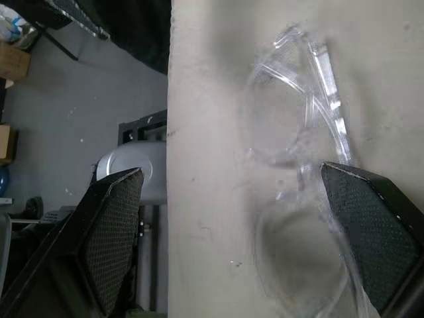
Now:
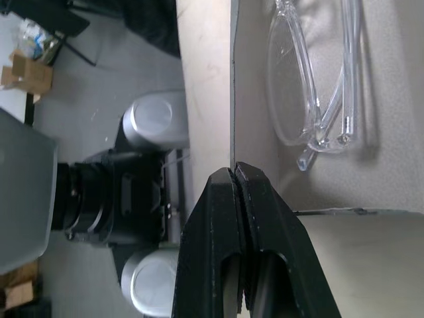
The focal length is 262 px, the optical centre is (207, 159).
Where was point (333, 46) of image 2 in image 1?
hidden
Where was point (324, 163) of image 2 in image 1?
out of view
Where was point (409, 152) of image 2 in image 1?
out of view
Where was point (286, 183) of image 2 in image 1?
out of view
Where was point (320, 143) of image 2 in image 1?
out of view
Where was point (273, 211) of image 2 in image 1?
on the gripper
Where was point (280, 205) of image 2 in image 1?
on the gripper
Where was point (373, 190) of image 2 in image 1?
out of view
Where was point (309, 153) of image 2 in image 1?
out of view
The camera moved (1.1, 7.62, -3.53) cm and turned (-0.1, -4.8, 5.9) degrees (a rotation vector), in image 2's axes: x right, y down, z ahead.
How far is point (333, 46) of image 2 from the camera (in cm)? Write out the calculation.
In image 1: hidden, so can't triangulate
Estimated depth: about 12.2 cm
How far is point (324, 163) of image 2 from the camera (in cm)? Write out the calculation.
In image 1: out of view, so can't triangulate
Estimated depth: about 11.1 cm
